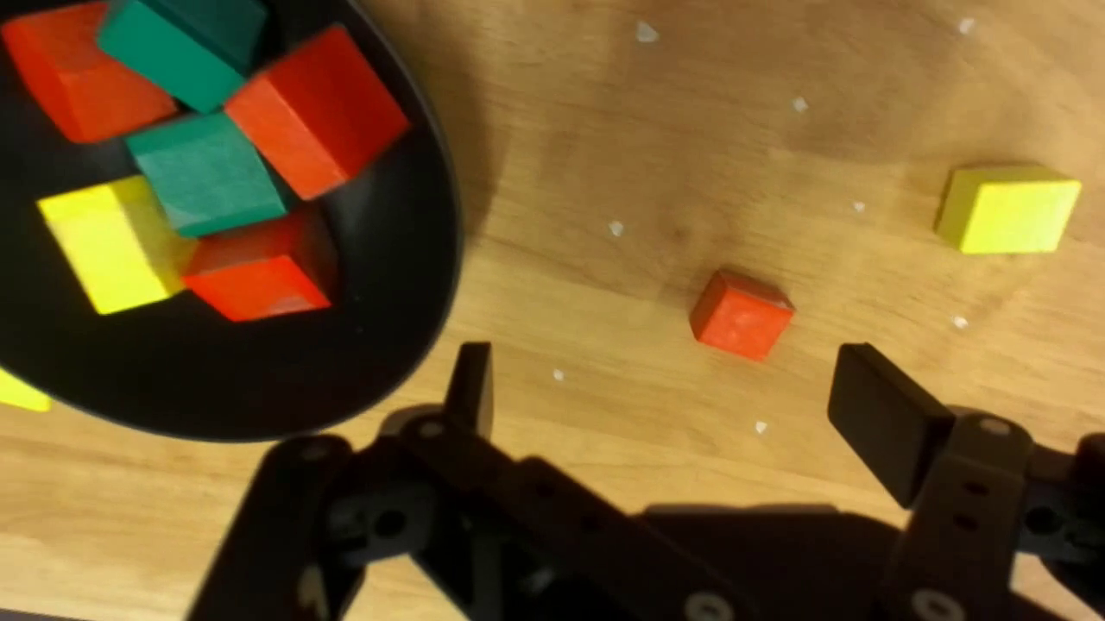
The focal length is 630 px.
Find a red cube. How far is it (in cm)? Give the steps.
Location: (742, 316)
Opposite edges: (698, 299), (783, 331)
Span in the image = sqrt((783 - 698)^2 + (331 - 299)^2) = 91 px
True span ≈ 3.7 cm
Distance = focal length * true span / span in the image = 630 * 3.7 / 91 = 25.6 cm
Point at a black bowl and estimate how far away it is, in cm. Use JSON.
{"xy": [397, 258], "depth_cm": 23.6}
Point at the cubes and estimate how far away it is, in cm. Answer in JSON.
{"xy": [212, 178], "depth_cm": 20.8}
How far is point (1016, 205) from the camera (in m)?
0.233
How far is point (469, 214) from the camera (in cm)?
25.0
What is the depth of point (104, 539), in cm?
34.4
